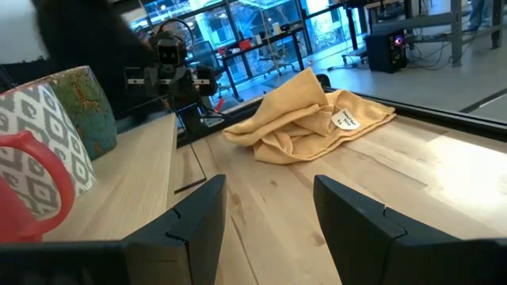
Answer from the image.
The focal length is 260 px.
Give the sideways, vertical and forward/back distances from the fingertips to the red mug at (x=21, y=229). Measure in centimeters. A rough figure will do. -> 14 cm to the left; 4 cm down; 2 cm forward
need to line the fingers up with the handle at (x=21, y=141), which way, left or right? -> left
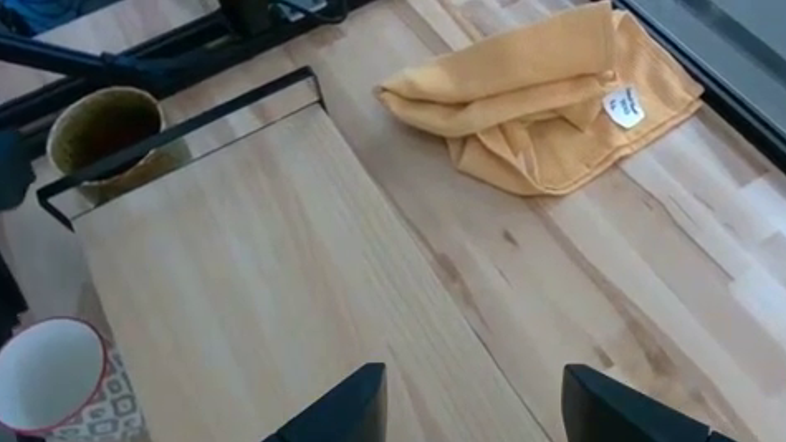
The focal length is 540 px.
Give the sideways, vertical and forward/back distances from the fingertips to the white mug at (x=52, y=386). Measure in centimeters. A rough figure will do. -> 28 cm to the left; 14 cm down; 23 cm forward
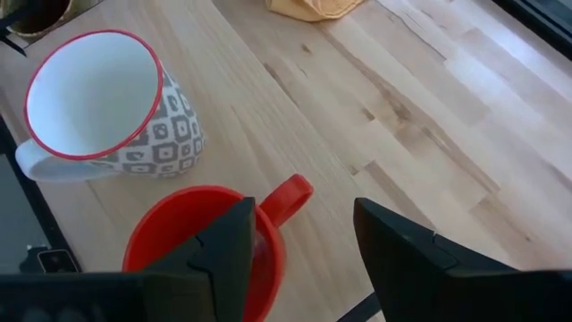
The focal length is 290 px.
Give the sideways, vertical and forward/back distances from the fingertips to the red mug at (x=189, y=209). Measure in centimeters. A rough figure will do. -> 7 cm to the left; 4 cm down; 6 cm forward
